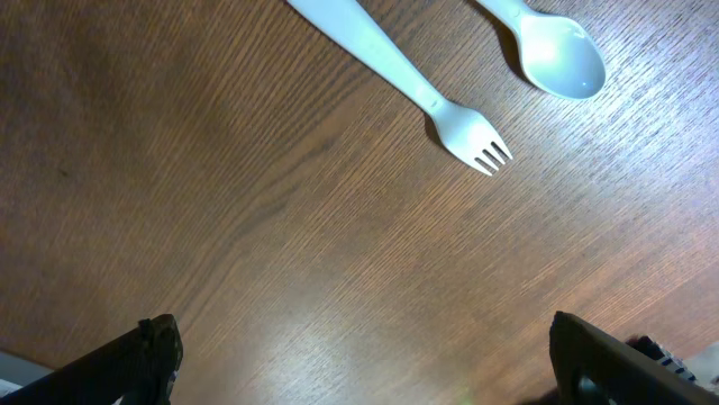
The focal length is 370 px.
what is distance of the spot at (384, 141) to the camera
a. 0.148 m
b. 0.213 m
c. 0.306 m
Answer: b
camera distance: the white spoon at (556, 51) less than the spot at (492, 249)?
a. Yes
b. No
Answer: a
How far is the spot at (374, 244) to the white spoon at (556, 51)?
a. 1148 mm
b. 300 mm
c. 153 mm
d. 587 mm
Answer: c
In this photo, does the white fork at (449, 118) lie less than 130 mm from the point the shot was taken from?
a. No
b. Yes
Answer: a
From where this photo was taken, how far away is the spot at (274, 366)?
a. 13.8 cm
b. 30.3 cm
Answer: b
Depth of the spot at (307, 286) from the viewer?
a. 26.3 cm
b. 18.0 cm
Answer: a
